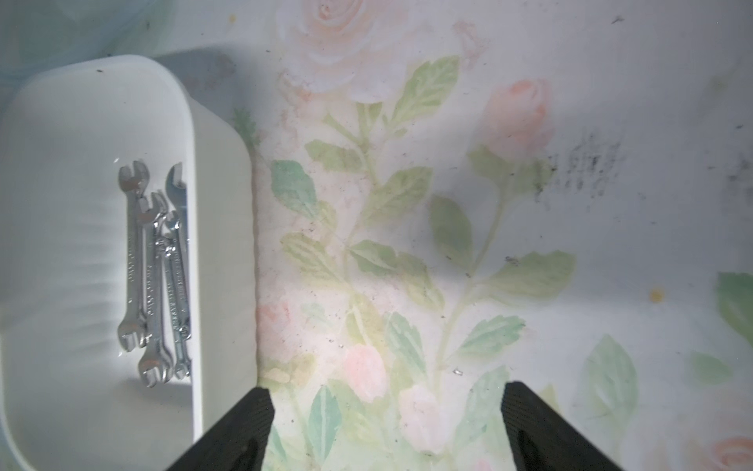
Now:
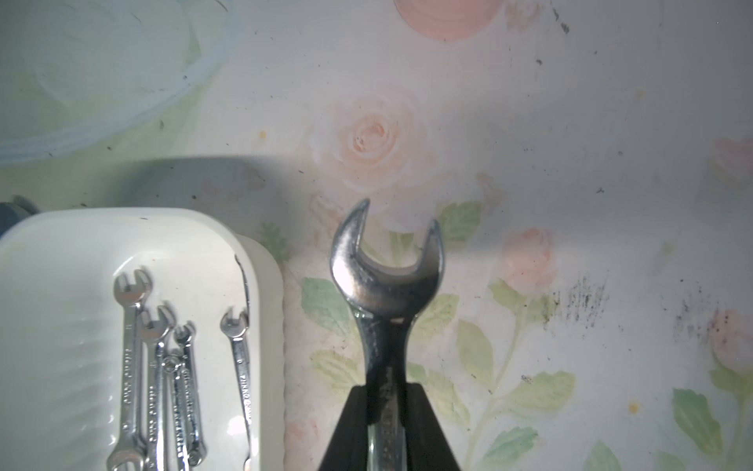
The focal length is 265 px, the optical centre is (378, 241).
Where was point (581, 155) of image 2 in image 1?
out of view
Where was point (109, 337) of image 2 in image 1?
[115, 223]
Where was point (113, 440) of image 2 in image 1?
[122, 314]
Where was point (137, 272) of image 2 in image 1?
[135, 163]
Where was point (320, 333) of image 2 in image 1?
[289, 215]
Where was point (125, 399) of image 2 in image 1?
[129, 278]
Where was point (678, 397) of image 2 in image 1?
[725, 283]
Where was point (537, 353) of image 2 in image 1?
[526, 230]
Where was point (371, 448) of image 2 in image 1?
moved
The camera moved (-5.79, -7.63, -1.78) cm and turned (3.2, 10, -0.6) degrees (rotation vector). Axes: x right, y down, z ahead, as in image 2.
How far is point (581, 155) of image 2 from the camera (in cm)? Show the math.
In image 1: out of view, so can't triangulate
Estimated depth ≈ 20.8 cm
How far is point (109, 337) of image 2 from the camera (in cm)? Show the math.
In image 1: (115, 223)
Lens distortion: small
Without the rotation = (115, 223) rotated by (-3.2, -10, 0.6) degrees = (4, 232)
Shift in x = 4 - 109 = -105 px
Pixels from centre = 4 - 378 = -374 px
Depth = (focal length · move right - pixels from centre · move ahead) / shift = (265 · (-5.79) - (-374) · (-1.78)) / (-105) = (-1534.35 - 665.72) / (-105) = -2200.07 / (-105) = 21.0 cm
